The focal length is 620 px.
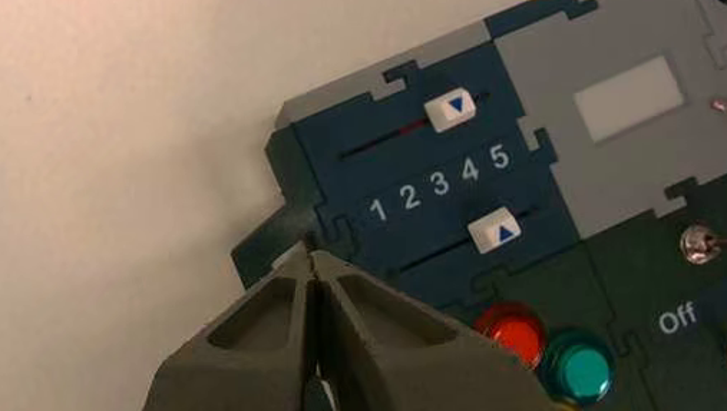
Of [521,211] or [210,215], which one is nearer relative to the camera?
[521,211]

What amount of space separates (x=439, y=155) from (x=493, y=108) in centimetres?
3.4

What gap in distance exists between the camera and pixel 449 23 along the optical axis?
37.6cm

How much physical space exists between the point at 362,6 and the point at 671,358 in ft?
0.786

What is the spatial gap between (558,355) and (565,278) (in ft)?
0.111

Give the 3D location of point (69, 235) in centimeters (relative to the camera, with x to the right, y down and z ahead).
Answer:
(-16.5, 1.8, 33.1)

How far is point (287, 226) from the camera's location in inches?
10.61

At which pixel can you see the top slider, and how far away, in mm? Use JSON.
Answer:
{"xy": [452, 108], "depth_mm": 269}

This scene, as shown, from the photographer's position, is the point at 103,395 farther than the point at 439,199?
Yes

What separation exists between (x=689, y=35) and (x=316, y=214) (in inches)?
7.67

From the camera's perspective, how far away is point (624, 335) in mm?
301

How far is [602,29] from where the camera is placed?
11.83 inches

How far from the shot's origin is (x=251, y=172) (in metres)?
0.352

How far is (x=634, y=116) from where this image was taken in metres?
0.303

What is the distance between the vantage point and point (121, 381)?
33.7cm

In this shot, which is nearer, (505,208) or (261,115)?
(505,208)

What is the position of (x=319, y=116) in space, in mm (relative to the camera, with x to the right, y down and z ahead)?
(-20, -39, 272)

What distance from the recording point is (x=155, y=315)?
34.1 centimetres
